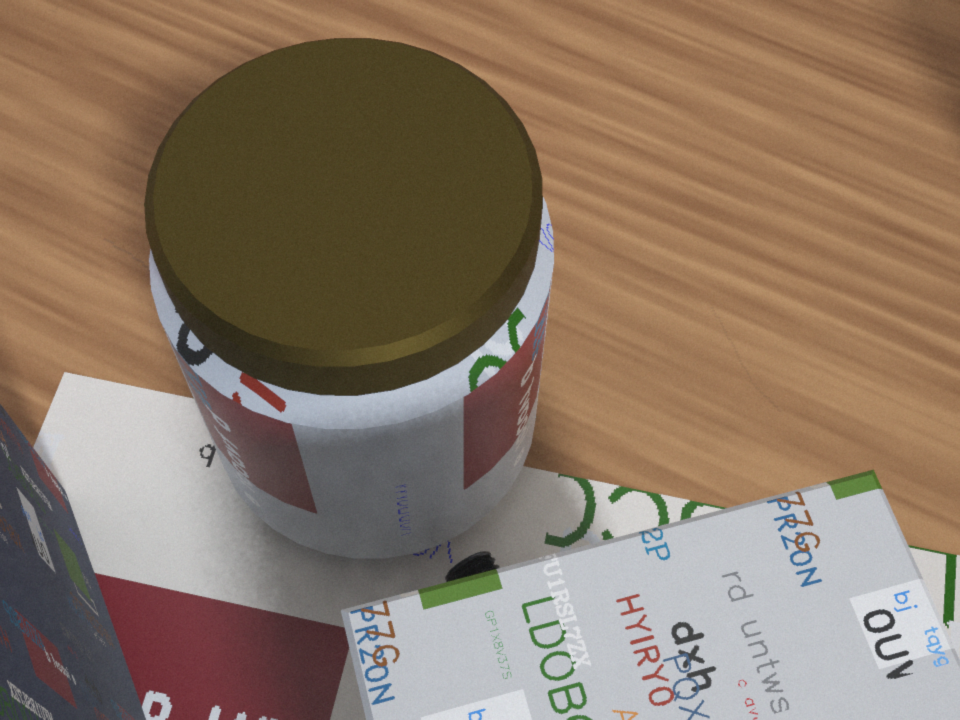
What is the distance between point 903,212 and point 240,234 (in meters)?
0.196

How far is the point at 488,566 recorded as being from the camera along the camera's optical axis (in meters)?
0.274

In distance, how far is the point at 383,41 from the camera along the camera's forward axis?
23.8 centimetres

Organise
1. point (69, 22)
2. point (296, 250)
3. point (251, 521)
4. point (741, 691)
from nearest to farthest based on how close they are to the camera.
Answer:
point (741, 691), point (296, 250), point (251, 521), point (69, 22)

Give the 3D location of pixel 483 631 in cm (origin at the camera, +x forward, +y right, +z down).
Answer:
(14.3, 0.0, 3.1)

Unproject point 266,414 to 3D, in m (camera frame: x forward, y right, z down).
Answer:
(0.224, -0.038, 0.010)

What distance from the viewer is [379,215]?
0.723 feet

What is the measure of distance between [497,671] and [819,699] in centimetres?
3.6

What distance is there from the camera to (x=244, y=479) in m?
0.269

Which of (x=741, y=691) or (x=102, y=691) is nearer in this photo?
(x=741, y=691)

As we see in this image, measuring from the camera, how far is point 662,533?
0.149m

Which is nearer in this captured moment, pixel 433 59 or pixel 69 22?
pixel 433 59

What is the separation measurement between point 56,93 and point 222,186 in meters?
0.156

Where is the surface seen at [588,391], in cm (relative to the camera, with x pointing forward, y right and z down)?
(31.3, 2.7, 0.8)

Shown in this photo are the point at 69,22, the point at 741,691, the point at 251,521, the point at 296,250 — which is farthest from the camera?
the point at 69,22

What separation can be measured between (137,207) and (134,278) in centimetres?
2.2

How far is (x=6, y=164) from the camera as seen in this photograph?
0.343m

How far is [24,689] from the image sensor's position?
0.572ft

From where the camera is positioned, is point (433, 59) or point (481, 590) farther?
point (433, 59)

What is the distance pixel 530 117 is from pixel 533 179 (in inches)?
5.20

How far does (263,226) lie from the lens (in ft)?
0.719

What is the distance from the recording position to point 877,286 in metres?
0.328

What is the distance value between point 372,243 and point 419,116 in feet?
0.093
